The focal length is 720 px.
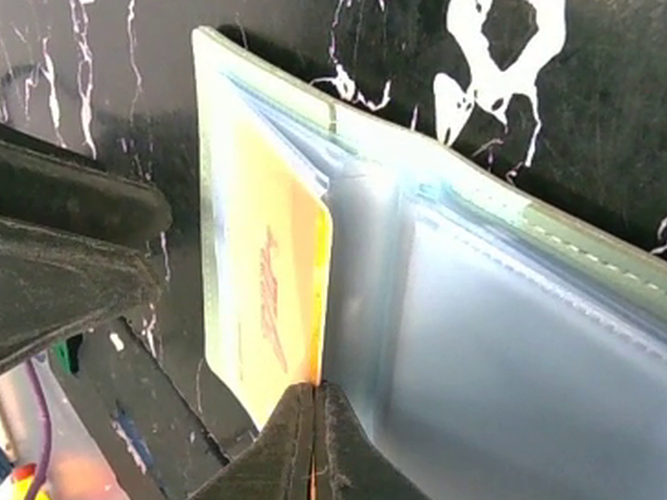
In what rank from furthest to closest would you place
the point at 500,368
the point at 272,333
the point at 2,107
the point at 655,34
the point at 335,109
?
the point at 2,107, the point at 272,333, the point at 335,109, the point at 500,368, the point at 655,34

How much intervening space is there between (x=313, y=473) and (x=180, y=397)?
0.187m

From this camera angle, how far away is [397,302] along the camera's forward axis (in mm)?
131

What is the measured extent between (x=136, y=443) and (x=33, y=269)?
0.203 meters

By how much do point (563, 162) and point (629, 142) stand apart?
0.011 meters

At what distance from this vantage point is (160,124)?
0.212 metres

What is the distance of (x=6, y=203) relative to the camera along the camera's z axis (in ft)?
0.583

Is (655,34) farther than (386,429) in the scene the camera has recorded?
No

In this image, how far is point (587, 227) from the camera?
10.4 centimetres

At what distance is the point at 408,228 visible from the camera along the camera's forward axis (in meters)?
0.125

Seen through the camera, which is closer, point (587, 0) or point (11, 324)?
point (587, 0)

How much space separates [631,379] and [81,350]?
323 millimetres

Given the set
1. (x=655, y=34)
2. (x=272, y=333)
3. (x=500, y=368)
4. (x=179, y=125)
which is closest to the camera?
(x=655, y=34)

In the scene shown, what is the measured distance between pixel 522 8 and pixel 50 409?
18.02 inches

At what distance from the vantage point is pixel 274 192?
0.148 meters

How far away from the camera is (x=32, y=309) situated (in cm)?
16.3

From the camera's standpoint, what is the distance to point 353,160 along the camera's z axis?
13.0 cm

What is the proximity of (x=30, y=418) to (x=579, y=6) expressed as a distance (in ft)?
1.850

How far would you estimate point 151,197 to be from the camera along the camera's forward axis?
0.183 metres

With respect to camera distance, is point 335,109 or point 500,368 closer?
point 500,368

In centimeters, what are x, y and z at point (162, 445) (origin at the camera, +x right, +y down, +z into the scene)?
(-7.5, 8.6, 31.0)

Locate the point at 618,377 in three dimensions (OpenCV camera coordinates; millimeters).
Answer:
(39, 18, 98)

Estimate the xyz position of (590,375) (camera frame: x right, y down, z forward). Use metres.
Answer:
(0.037, 0.018, 0.102)
